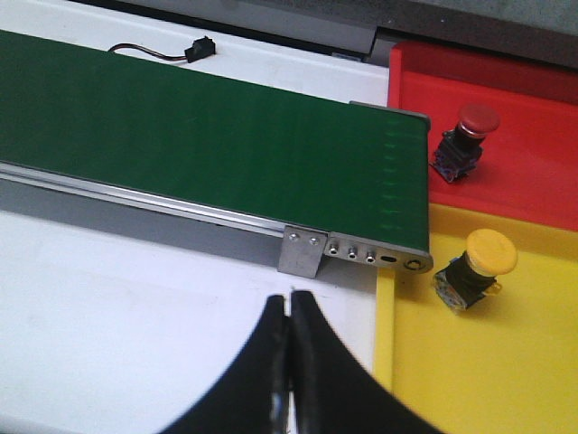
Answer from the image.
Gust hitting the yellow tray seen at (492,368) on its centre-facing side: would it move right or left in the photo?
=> right
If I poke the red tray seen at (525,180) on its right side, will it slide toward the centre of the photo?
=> yes
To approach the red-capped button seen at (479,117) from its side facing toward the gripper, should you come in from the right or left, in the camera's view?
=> left
